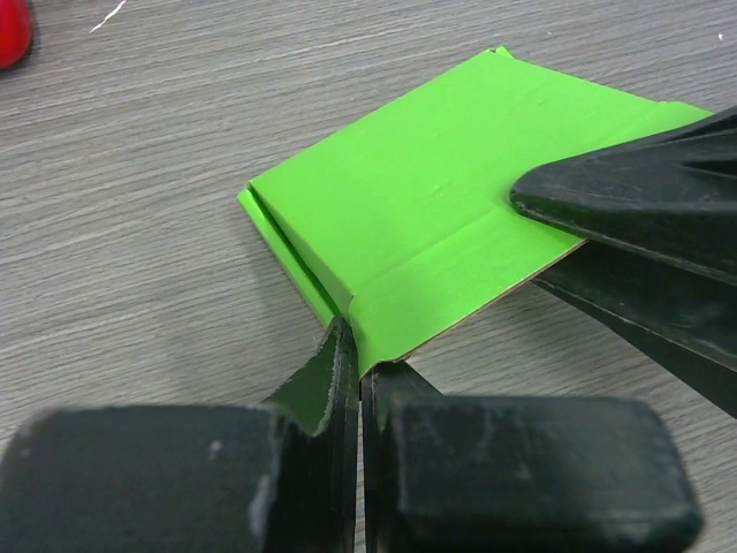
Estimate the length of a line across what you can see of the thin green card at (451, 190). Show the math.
True span ≈ 12.3 cm
Endpoints: (298, 287), (613, 89)
Span in the image = √((613 - 298)² + (287 - 89)²) = 372 px
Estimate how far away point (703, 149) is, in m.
0.102
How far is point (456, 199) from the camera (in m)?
0.132
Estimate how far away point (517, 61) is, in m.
0.174
